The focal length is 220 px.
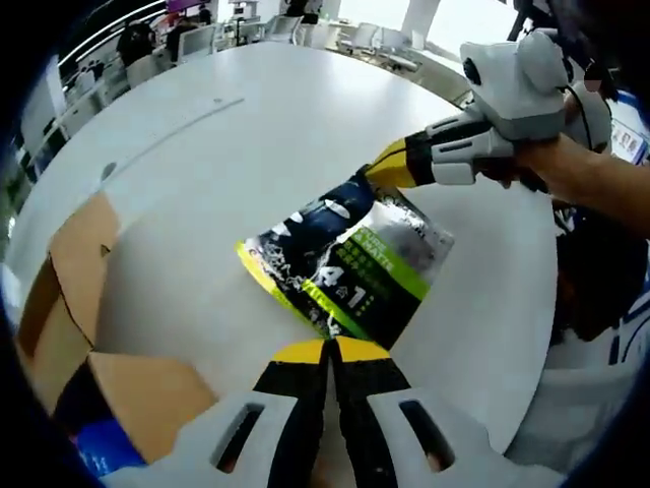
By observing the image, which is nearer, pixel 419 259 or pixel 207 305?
pixel 207 305

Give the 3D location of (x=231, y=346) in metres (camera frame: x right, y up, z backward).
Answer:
(-0.067, -0.068, -0.119)

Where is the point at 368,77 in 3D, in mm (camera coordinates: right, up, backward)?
(83, 384, -386)

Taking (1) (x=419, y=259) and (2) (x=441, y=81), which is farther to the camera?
(2) (x=441, y=81)

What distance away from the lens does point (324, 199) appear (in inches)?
7.08

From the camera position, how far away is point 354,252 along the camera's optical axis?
0.158 meters

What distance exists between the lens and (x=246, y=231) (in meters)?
0.161

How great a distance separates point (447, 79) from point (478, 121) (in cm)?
193.1

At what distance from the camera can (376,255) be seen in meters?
0.160

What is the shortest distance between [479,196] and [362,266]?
0.206 meters

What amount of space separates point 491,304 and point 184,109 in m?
0.502

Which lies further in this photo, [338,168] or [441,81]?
[441,81]

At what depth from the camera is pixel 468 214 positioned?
21.0cm

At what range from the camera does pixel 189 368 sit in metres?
0.103

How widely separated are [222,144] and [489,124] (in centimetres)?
26.7

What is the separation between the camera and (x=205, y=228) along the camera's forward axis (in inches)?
6.14

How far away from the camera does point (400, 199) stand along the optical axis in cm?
19.3
